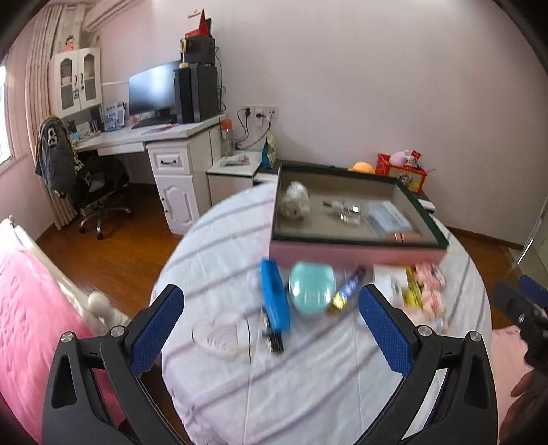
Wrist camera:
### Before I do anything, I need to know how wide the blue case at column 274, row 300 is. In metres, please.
0.027 metres

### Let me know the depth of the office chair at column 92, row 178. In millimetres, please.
1179 millimetres

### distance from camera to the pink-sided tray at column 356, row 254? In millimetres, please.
259 millimetres

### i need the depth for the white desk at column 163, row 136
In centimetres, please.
97.0 centimetres

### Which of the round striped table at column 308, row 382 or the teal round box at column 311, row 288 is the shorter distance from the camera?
the round striped table

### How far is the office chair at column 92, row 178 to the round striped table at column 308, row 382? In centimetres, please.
181.0 centimetres

